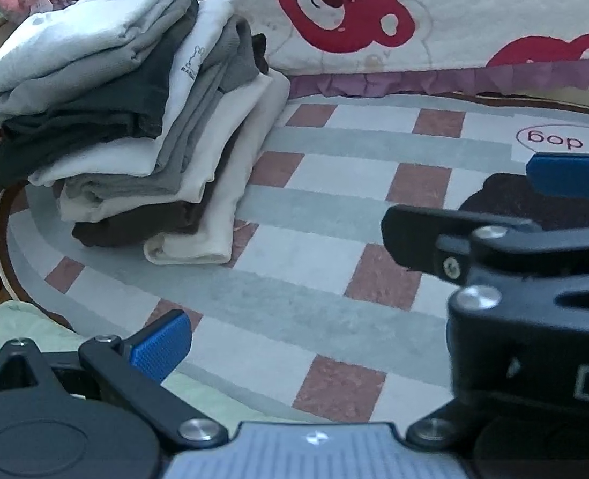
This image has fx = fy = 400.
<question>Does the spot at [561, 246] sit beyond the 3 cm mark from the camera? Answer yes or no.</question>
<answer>Yes</answer>
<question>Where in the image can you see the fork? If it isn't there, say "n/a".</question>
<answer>n/a</answer>
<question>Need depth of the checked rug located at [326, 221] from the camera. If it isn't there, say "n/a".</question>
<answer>Approx. 46.3 cm</answer>
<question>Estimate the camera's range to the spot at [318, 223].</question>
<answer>Approx. 46.5 cm</answer>
